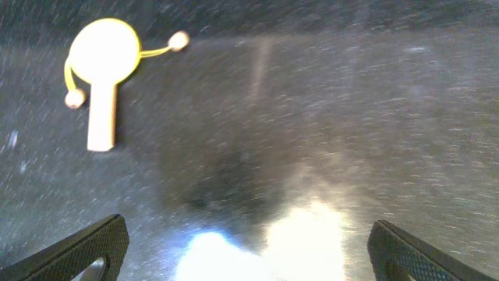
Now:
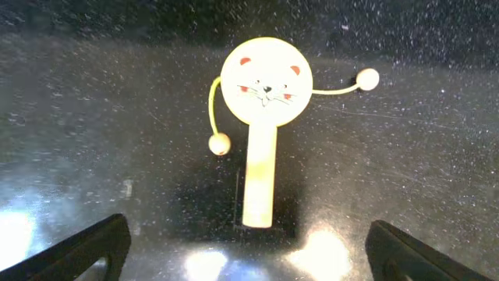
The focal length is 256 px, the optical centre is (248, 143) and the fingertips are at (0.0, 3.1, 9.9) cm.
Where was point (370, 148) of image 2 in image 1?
[188, 91]
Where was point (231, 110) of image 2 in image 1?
[78, 73]
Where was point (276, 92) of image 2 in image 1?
[111, 56]
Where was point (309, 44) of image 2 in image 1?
[140, 23]
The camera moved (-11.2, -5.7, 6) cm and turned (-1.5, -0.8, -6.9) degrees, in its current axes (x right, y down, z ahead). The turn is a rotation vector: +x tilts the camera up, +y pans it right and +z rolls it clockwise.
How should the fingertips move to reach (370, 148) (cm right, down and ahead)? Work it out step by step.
Same point in image 1: (188, 91)
Lens distortion: small
With the camera's turn undone = (188, 91) rotated by (1.5, 0.8, 6.9) degrees = (198, 78)
Disparity in x = 198 - 370 = -172 px
Pixels from centre = 198 - 248 = -50 px
Depth = (focal length * move right - pixels from centre * move ahead) / disparity = (256 * (-11.2) - (-50) * 6) / (-172) = (-2867.2 - (-300)) / (-172) = -2567.2 / (-172) = 14.9 cm
Right of the camera = (x - centre x) * depth / focal length = (370 - 248) * 14.9 / 256 = 7.1 cm
Down from the camera = (y - centre y) * depth / focal length = (148 - 143) * 14.9 / 256 = 0.3 cm
Offset = (right, down, depth) - fingertips = (7.1, 0.3, 14.9) - (0.0, 3.1, 9.9) = (7.1, -2.8, 5.0) cm
Between the fingers? no
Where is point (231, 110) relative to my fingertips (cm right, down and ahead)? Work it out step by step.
Same point in image 1: (78, 73)
Lens distortion: small
With the camera's turn undone = (78, 73) rotated by (1.5, 0.8, 6.9) degrees = (92, 47)
Disparity in x = 92 - 231 = -139 px
Pixels from centre = 92 - 248 = -156 px
Depth = (focal length * move right - pixels from centre * move ahead) / disparity = (256 * (-11.2) - (-156) * 6) / (-139) = (-2867.2 - (-936)) / (-139) = -1931.2 / (-139) = 13.9 cm
Right of the camera = (x - centre x) * depth / focal length = (231 - 248) * 13.9 / 256 = -0.9 cm
Down from the camera = (y - centre y) * depth / focal length = (110 - 143) * 13.9 / 256 = -1.8 cm
Offset = (right, down, depth) - fingertips = (-0.9, -1.8, 13.9) - (0.0, 3.1, 9.9) = (-0.9, -4.9, 4.0) cm
Between the fingers? no
